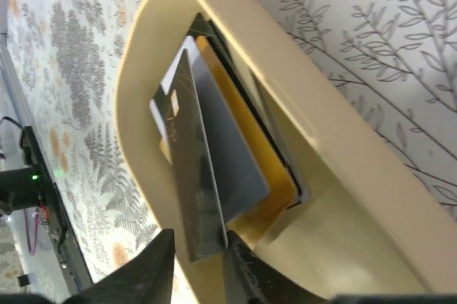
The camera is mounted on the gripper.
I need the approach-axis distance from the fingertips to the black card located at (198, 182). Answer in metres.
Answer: 0.014
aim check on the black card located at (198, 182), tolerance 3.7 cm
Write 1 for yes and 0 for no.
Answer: 1
